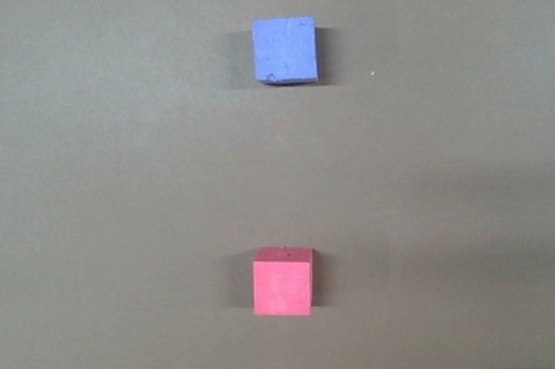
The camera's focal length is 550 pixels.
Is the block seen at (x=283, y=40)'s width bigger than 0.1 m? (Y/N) N.
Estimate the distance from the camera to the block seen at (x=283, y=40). Around 0.539 m.
